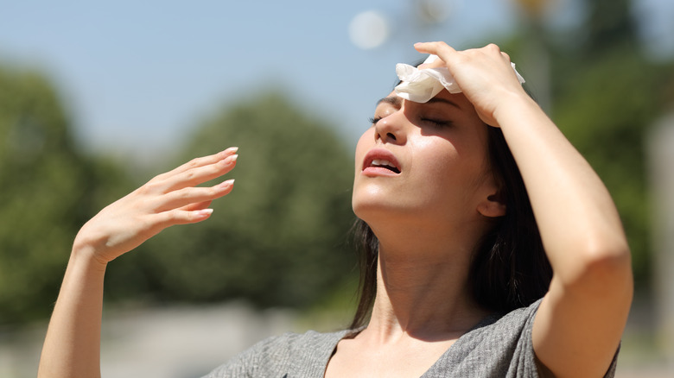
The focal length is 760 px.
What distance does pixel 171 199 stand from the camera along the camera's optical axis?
225 centimetres

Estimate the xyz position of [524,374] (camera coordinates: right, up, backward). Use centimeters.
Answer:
(49, -48, -197)

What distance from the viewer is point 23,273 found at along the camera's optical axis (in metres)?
17.7

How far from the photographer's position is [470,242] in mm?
2512

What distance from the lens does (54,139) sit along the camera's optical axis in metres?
19.3

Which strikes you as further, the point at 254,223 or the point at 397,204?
the point at 254,223

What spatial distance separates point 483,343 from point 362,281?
2.95 feet

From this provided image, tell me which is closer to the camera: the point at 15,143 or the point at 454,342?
the point at 454,342

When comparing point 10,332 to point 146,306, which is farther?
point 146,306

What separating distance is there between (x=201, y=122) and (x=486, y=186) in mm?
20729

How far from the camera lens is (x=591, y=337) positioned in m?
1.79

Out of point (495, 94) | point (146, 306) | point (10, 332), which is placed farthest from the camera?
point (146, 306)

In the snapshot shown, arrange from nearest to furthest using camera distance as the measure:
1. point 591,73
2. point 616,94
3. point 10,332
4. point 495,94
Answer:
point 495,94 < point 10,332 < point 616,94 < point 591,73

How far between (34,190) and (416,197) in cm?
1822

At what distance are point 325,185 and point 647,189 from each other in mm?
17017

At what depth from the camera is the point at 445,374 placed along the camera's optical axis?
211 centimetres

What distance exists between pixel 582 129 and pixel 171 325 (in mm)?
18774

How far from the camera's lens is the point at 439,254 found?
8.09 ft

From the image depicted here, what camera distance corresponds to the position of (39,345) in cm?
1834

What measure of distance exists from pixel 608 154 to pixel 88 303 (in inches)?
1279

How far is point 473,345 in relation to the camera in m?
2.16

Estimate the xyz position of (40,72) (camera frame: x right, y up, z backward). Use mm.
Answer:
(-7694, 3035, -19703)

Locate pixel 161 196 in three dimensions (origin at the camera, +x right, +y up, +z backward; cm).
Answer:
(-53, -2, -227)
